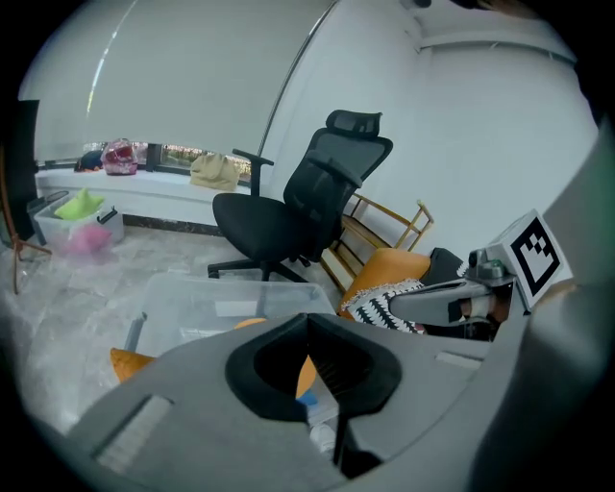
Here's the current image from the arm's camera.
Q: Locate the black office chair with one point.
A: (297, 207)
Q: Estimate how far from the lens pixel (221, 257) is. [cm] Round it. Write numbers in words.
A: eighty-seven centimetres
Q: Tell me how much more distant pixel (361, 250) is than pixel (209, 202). [cm] Round it. Write numbers in words.
A: thirty-eight centimetres
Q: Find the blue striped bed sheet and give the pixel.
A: no blue striped bed sheet visible
